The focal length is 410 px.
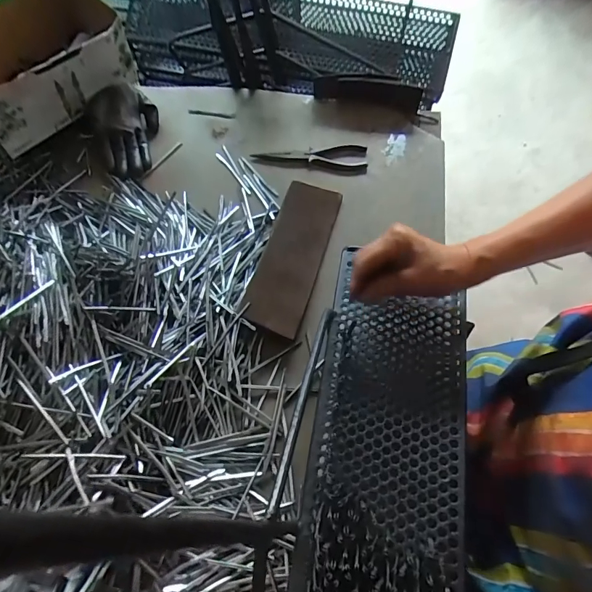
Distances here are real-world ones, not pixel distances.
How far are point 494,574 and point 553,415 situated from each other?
0.626ft

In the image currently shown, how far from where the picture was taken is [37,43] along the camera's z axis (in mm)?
762

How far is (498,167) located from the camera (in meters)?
1.344

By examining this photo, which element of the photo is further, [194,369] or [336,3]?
[336,3]

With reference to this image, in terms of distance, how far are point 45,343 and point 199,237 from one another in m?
0.251

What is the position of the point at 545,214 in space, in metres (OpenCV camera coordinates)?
(0.238, -0.078, 0.387)

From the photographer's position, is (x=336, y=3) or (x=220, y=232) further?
(x=336, y=3)

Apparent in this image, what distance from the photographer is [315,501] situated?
1.223 feet

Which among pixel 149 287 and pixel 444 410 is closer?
pixel 444 410

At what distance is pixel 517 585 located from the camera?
1.311 feet

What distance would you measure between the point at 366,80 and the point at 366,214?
9.86 inches

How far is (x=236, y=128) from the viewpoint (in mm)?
708

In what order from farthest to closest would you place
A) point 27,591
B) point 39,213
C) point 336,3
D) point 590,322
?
1. point 336,3
2. point 39,213
3. point 590,322
4. point 27,591

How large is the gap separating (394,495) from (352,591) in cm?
9.1

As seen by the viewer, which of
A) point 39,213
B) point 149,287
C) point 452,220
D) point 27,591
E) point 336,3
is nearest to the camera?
point 27,591

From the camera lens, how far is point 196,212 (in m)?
0.642

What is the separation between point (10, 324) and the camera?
453 millimetres

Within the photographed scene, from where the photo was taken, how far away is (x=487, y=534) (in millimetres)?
438

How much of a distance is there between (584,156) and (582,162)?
0.99 inches

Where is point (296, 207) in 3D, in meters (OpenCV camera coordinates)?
(0.001, -0.135, 0.620)

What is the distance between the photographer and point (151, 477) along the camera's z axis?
448 millimetres

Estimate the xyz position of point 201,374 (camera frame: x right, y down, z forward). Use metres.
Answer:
(-0.118, 0.098, 0.505)

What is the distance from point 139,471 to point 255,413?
0.141 m
